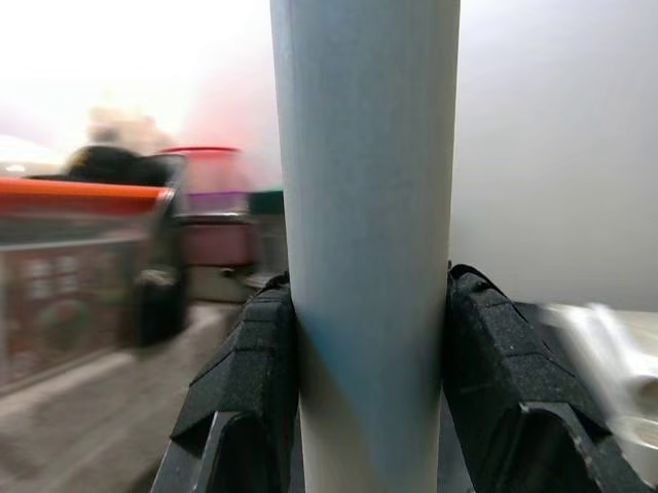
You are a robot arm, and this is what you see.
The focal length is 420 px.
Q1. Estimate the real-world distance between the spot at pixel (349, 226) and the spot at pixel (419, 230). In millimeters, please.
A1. approx. 13 millimeters

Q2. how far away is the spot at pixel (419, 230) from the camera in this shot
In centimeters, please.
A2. approx. 7.4 centimeters

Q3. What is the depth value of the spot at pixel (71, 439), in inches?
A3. approx. 22.7 inches

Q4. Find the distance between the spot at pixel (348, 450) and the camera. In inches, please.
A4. approx. 3.3 inches

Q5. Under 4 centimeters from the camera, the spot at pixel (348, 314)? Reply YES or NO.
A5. NO

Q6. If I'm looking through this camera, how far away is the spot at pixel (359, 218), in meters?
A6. approx. 0.071 meters

